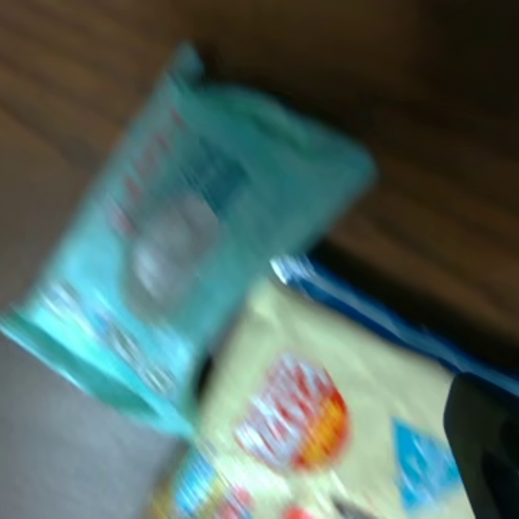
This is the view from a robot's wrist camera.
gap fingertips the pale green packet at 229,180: 79 mm.
